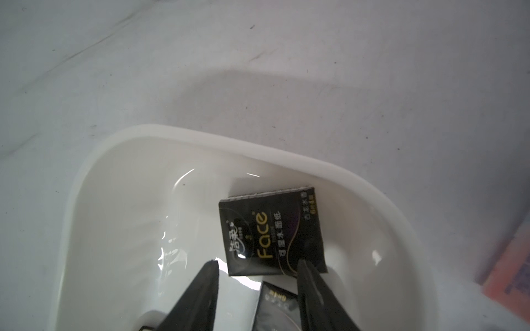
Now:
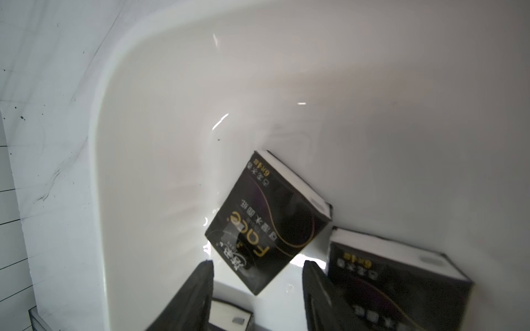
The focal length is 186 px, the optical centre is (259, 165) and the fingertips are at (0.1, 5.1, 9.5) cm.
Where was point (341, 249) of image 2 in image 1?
[269, 287]
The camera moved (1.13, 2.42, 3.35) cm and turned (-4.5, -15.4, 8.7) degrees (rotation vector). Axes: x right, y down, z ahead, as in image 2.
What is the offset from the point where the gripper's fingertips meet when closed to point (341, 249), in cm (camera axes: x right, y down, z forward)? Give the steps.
Same point in image 1: (269, 287)
Lens distortion: small, but non-square pixels can throw off triangulation
Depth by eye ≈ 8.2 cm
Right of the camera ≈ 3.6 cm
Down from the camera ≈ 3.4 cm
From the fingertips = (right, down, depth) - fingertips = (3.6, 3.4, 8.2) - (0.1, 5.1, 9.5) = (3.5, -1.7, -1.3) cm
Between the fingers? no
